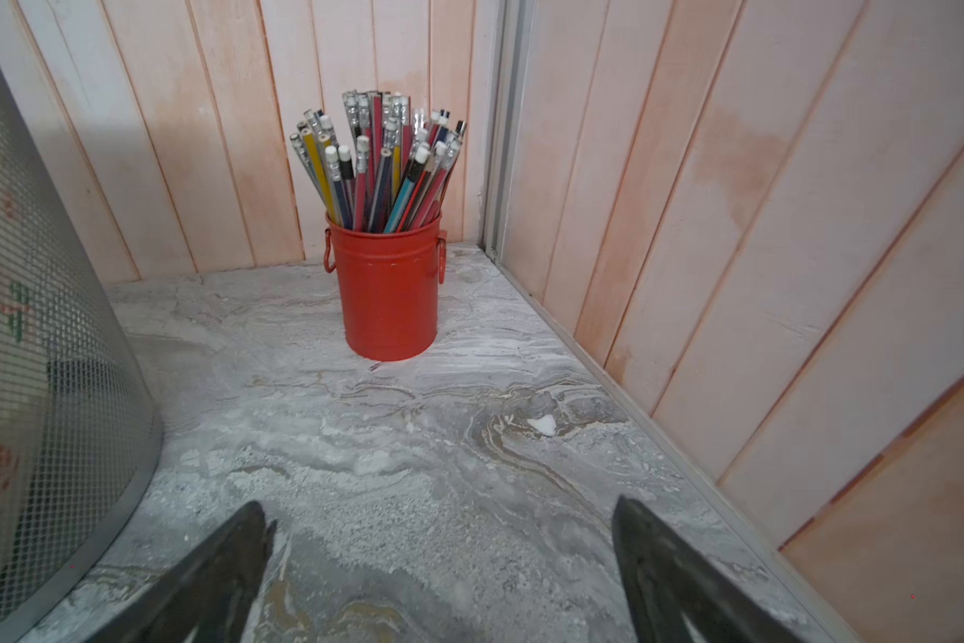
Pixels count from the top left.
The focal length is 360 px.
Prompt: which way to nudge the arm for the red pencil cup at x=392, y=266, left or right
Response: Left, that's it.

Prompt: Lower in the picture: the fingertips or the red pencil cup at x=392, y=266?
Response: The fingertips are lower in the picture.

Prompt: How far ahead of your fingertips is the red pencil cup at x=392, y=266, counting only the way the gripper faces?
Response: Approximately 8 inches.

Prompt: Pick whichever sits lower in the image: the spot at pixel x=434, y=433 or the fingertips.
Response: In the image, the fingertips appear lower than the spot at pixel x=434, y=433.

